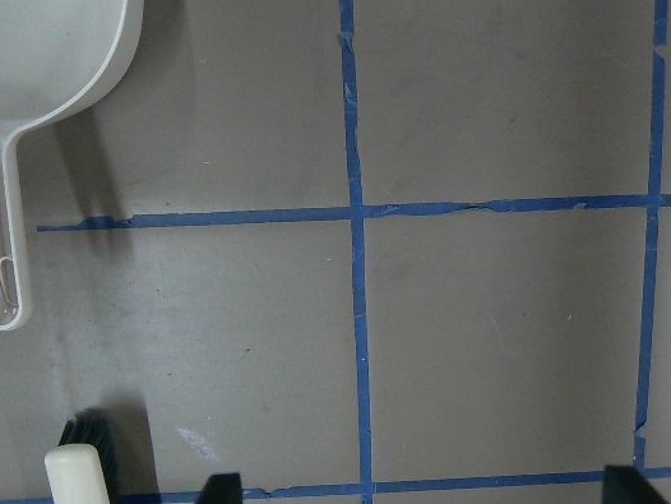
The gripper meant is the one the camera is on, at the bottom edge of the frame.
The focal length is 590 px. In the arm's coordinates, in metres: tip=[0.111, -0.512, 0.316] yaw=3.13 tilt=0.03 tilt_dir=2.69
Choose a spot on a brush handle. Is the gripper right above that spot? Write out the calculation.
Brush handle: at (72, 466)
Where the gripper would land: (378, 291)
Error right in the picture ~ -0.233 m
Error up in the picture ~ -0.119 m
Picture right, in the arm's axes = (cos(yaw), sin(yaw)) = (cos(3.13), sin(3.13)) = (-1.000, 0.012)
Picture up, in the arm's axes = (-sin(yaw), cos(yaw)) = (-0.012, -1.000)
Move = error right * picture right + error up * picture up = -0.233 * (-1.000, 0.012) + (-0.119) * (-0.012, -1.000) = (0.234, 0.116) m
New position = tip + move = (0.111, -0.512) + (0.234, 0.116) = (0.345, -0.396) m
Distance to move = sqrt(0.234**2 + 0.116**2) = 0.261 m
Lined up (within 0.02 m)? 0.261 >= 0.02, so no
